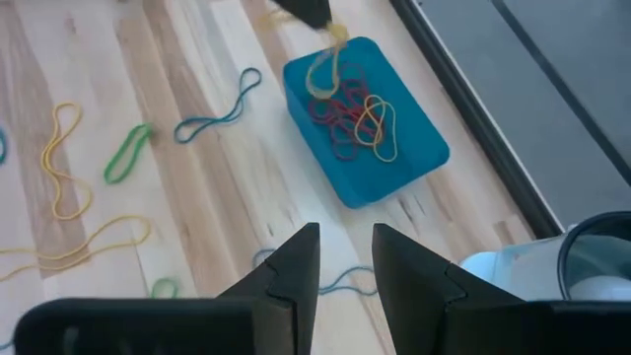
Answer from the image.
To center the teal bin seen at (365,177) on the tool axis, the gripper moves 5.0 cm right and 8.3 cm down.
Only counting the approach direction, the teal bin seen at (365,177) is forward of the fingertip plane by 28.0 cm.
